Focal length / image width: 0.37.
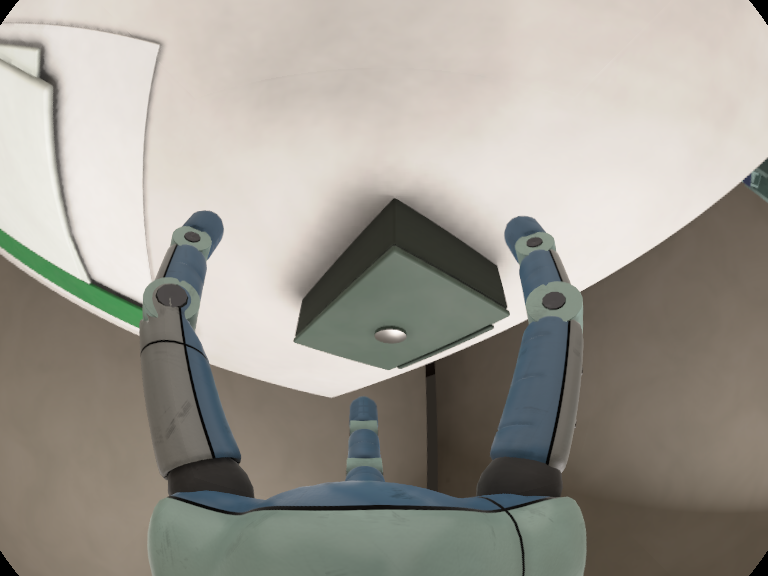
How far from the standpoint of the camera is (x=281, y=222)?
0.23 m

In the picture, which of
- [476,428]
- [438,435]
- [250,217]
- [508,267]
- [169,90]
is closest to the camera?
[169,90]

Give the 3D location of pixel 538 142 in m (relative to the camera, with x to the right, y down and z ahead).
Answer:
(0.106, -0.100, 0.154)

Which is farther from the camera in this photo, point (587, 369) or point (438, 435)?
point (438, 435)

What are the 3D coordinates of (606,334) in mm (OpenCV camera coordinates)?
(1310, 274, 1273)

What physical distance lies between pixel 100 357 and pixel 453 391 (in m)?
2.37

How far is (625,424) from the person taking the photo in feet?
3.18

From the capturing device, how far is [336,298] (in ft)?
0.73

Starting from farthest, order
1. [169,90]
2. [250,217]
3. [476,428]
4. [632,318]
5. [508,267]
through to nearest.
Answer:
[476,428], [632,318], [508,267], [250,217], [169,90]

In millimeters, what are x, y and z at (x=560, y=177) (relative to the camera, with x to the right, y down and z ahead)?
(135, -85, 174)

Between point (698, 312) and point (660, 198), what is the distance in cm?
153.4

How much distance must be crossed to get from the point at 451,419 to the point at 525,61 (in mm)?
2298

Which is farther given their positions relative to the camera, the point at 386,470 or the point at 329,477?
the point at 386,470

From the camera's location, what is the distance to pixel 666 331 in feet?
3.10

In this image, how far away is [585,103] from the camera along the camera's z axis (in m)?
0.12

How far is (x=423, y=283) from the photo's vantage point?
0.20m

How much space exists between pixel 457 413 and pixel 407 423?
1.797 feet

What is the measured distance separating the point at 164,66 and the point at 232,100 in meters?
0.06

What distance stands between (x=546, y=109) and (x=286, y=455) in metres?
1.51

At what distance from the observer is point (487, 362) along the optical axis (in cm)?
197.4

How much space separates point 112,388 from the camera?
777 mm

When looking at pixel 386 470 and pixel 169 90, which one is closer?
pixel 169 90

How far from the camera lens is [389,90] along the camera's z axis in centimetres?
13.6
